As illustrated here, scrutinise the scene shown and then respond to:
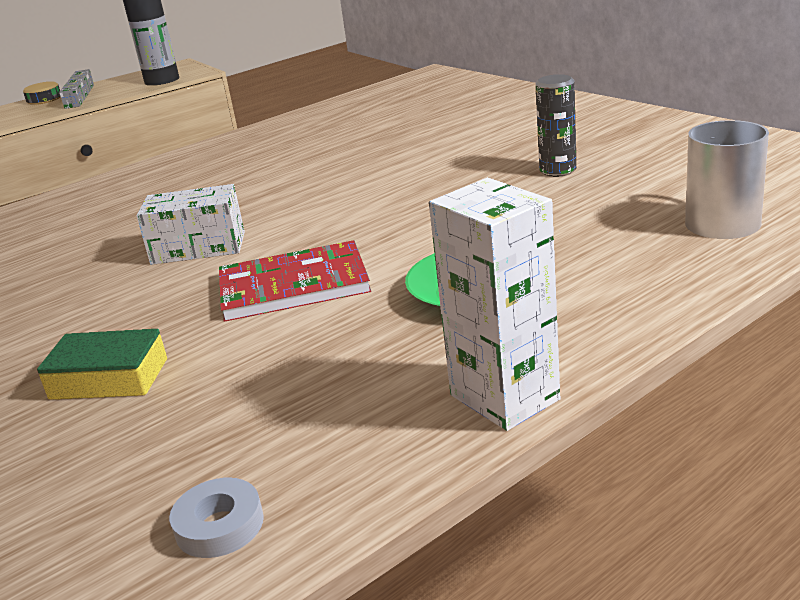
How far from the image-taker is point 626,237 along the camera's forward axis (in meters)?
1.072

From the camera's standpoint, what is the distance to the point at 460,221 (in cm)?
71.0

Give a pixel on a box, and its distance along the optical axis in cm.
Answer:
(498, 299), 71.1 cm

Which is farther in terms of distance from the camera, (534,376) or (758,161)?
(758,161)

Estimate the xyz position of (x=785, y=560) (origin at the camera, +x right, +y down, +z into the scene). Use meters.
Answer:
(0.741, 0.501, 1.712)

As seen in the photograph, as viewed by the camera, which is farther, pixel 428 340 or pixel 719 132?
pixel 719 132

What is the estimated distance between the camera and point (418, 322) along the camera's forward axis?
95.5cm

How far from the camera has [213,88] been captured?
223.0 cm

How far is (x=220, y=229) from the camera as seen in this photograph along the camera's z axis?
1.149m

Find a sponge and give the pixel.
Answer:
(103, 364)

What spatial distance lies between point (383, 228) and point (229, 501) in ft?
1.778

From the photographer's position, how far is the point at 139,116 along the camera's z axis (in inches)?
84.80

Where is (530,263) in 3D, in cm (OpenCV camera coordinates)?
(10.5, -3.0, 72.0)

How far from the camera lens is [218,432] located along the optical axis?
82.4cm

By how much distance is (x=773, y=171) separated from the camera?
1191 millimetres

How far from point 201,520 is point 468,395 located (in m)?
0.255

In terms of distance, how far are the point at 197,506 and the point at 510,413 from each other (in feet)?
0.891

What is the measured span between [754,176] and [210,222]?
0.659 metres

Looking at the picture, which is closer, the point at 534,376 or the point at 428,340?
the point at 534,376
